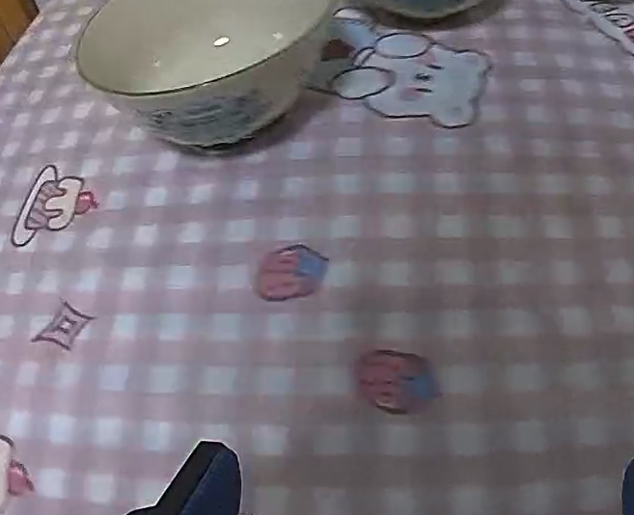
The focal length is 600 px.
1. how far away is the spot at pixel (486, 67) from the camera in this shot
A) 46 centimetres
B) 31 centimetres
B
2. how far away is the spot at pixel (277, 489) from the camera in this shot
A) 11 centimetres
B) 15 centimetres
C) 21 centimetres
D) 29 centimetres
C
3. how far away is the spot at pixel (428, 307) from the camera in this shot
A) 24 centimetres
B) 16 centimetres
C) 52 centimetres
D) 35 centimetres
A
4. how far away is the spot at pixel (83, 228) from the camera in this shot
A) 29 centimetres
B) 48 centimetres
A
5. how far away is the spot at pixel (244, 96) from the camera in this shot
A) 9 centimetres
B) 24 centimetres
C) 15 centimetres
B
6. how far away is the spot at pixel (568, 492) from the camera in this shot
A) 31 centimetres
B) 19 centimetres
B
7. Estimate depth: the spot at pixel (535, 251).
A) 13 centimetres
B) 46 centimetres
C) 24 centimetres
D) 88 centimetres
C
